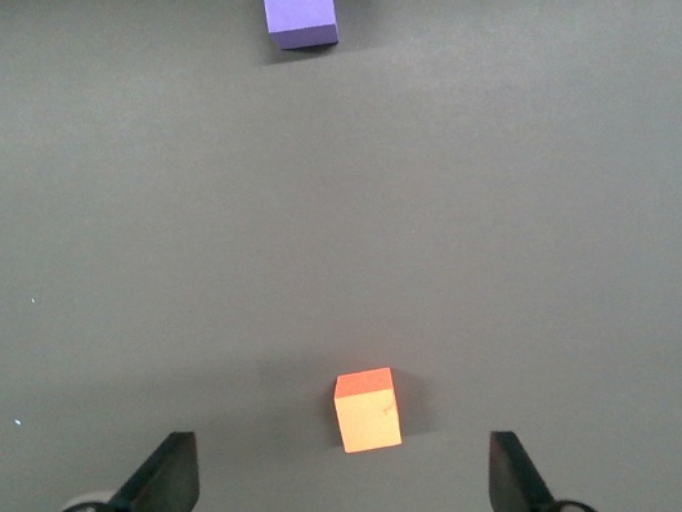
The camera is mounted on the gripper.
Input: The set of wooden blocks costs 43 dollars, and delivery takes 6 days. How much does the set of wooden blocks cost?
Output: The set of wooden blocks costs 43 dollars.
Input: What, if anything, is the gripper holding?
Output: Nothing
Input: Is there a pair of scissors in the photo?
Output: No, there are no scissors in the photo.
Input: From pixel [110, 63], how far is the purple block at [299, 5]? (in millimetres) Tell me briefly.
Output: Just about 216 millimeters.
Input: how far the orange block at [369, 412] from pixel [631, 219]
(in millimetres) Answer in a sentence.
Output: That's roughly 347 millimeters.
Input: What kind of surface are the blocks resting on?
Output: A plain grey surface
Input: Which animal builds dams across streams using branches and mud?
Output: The beaver
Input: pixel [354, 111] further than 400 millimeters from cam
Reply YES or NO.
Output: YES
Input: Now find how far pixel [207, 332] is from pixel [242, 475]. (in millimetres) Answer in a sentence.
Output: It's about 179 millimeters.
